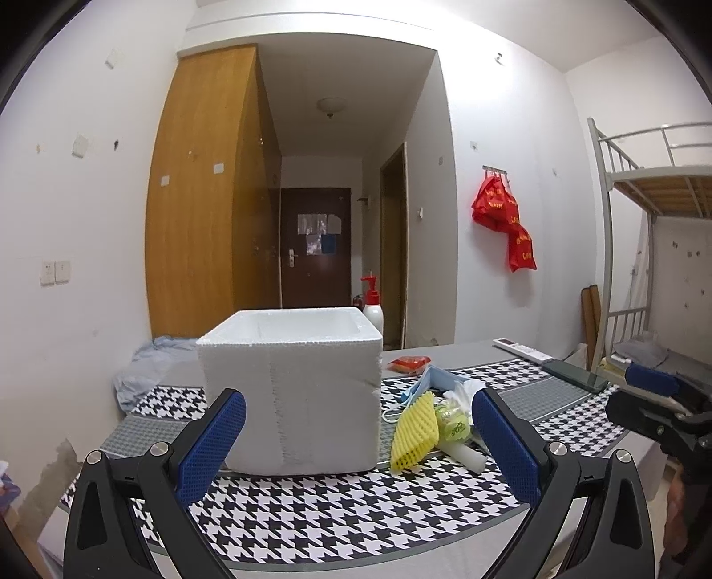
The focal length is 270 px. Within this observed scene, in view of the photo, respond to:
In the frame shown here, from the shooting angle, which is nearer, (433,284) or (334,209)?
(433,284)

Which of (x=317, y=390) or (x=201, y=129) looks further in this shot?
(x=201, y=129)

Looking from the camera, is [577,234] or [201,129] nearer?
[201,129]

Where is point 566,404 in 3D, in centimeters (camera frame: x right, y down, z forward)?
(36.4, 16.5, 35.5)

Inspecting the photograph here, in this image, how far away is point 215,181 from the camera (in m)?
1.249

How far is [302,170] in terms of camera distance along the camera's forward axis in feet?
11.878

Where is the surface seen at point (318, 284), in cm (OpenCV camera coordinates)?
(-57.2, -36.6, 394.5)

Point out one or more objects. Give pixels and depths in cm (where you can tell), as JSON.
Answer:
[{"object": "bunk bed", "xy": [659, 201]}, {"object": "crumpled grey cloth", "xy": [147, 361], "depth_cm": 108.5}, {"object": "white foam box", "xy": [289, 392], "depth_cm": 24.1}]

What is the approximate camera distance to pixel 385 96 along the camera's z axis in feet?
6.372

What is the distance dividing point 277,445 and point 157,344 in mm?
1483

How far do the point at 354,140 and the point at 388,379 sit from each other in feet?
11.231

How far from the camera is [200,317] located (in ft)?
4.494

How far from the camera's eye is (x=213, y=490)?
21.8 cm

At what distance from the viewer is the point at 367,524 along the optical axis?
0.643 feet

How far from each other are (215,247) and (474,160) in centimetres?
159.0

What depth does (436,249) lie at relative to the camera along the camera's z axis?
173.3 cm

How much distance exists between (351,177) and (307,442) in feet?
13.401

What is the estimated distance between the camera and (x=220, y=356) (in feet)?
0.730
